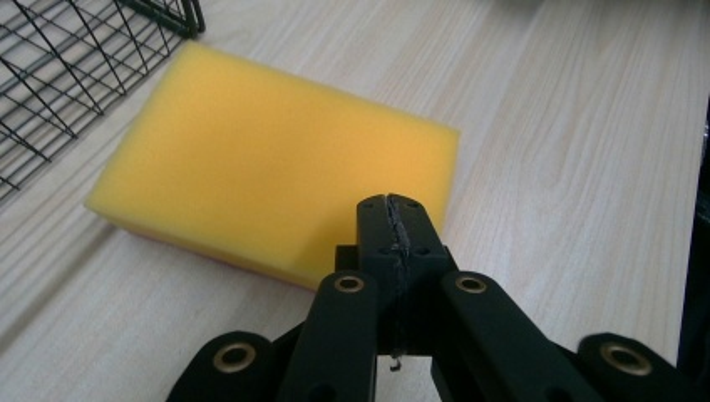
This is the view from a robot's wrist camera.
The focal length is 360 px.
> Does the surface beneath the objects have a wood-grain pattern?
Yes, it does.
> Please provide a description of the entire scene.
A rectangular yellow sponge lies on a pale tabletop, with a black gripper extending over it from the bottom of the view. Part of a dark wire mesh basket is visible in the upper left corner.
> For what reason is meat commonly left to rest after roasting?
Resting allows the meat to retain more of its juices when it is carved.
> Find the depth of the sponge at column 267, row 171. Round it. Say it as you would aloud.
twelve centimetres
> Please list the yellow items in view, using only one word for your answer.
Sponge
